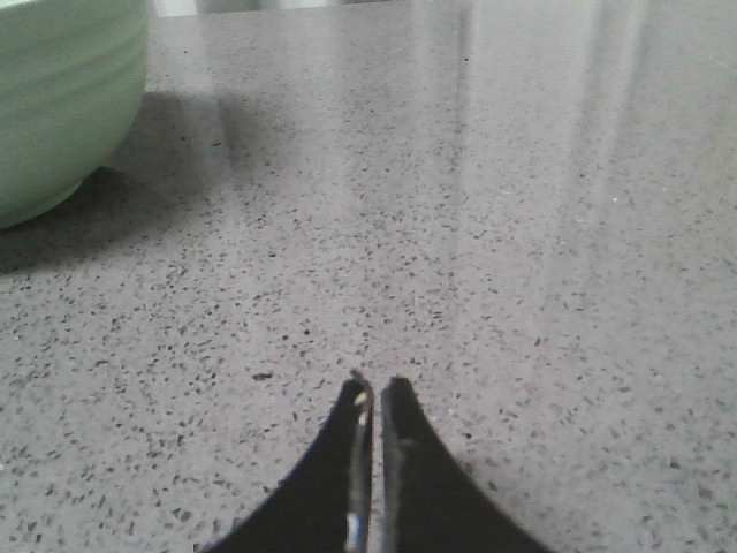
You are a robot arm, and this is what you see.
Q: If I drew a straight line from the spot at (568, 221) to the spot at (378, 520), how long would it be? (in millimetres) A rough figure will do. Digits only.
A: 172
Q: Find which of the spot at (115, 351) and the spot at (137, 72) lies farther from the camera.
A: spot at (137, 72)
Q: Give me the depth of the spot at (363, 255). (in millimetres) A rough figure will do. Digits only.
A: 227
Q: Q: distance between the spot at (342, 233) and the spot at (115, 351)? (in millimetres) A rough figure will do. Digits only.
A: 99
